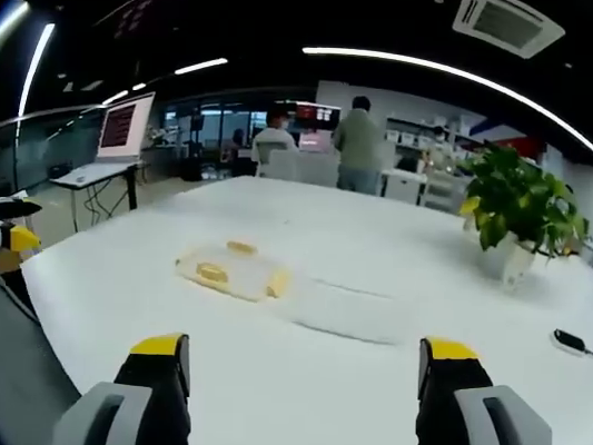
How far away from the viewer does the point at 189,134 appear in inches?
191.99

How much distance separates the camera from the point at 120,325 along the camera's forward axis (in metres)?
0.227

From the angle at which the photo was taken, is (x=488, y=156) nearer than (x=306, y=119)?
Yes

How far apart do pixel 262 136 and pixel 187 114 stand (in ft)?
12.336

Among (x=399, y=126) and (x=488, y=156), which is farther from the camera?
(x=399, y=126)

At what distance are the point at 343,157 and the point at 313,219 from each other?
205.4 cm

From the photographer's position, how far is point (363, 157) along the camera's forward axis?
244.8 centimetres

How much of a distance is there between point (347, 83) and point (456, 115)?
9.014 ft

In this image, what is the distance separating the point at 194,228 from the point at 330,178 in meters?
1.111

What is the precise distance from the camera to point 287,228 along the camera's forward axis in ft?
1.967

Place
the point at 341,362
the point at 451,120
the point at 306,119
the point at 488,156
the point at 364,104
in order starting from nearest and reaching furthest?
the point at 341,362
the point at 488,156
the point at 364,104
the point at 306,119
the point at 451,120

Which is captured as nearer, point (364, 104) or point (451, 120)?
point (364, 104)

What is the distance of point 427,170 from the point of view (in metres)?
3.651

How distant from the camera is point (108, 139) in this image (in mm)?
666

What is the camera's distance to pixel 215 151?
491.2 centimetres

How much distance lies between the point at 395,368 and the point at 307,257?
0.280 m

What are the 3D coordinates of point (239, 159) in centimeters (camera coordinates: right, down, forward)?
(-122.4, -136.9, 488.4)

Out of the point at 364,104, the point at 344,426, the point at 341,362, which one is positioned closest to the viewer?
the point at 344,426

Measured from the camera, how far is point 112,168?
0.566 meters

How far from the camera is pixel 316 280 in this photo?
1.282 feet

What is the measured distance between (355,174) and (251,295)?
239.9cm

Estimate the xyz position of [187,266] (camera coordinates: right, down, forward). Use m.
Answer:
(-0.192, 0.075, 0.379)

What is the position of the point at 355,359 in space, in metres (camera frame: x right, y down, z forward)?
(0.069, 0.159, 0.235)
